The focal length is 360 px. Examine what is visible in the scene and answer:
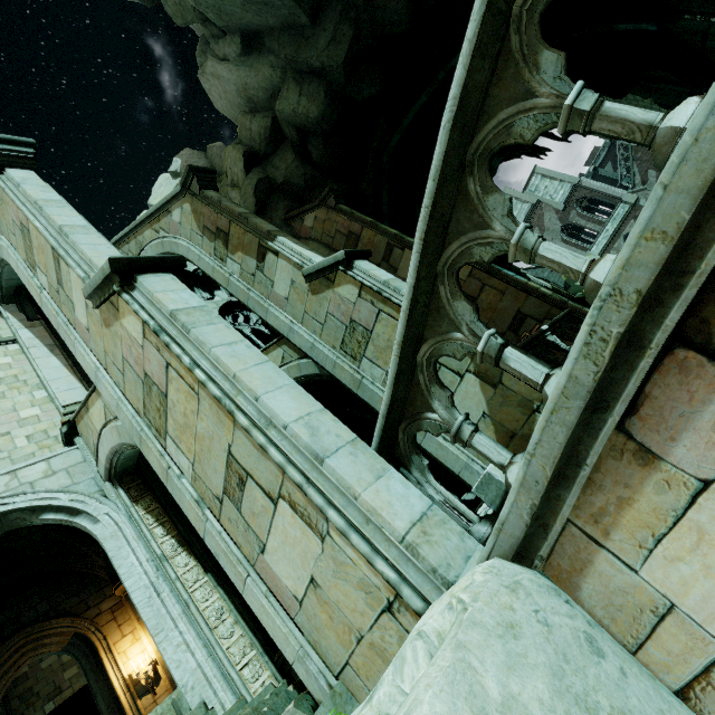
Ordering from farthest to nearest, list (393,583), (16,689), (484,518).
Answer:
(16,689) → (484,518) → (393,583)

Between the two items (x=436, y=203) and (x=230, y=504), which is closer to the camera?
(x=436, y=203)

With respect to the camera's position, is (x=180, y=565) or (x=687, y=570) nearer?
(x=687, y=570)

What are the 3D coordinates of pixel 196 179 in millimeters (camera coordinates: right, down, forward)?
(-4664, -5148, 10328)

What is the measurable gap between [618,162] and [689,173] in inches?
2067

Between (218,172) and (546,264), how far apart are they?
22.7 metres

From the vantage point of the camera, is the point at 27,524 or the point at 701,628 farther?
the point at 27,524

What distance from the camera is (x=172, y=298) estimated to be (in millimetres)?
4262

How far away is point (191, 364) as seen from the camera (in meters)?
3.66

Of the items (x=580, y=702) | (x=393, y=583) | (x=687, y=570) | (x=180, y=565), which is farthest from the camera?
(x=180, y=565)

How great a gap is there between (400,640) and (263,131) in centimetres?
1901

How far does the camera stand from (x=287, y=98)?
46.3ft

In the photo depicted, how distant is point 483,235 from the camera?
2.31m

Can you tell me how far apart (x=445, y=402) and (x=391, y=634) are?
1.81m

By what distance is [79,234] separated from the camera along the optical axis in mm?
5867

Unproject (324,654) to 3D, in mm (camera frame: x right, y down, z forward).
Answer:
(-321, 2886, 3479)

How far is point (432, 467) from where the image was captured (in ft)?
40.8

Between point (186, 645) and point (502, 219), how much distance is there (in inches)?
316

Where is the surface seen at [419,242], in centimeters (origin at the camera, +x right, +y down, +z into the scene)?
(43, -80, 248)

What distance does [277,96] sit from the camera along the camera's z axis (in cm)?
1493

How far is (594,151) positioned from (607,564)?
59.8 m

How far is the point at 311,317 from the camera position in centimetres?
863

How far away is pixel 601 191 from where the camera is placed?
4131cm
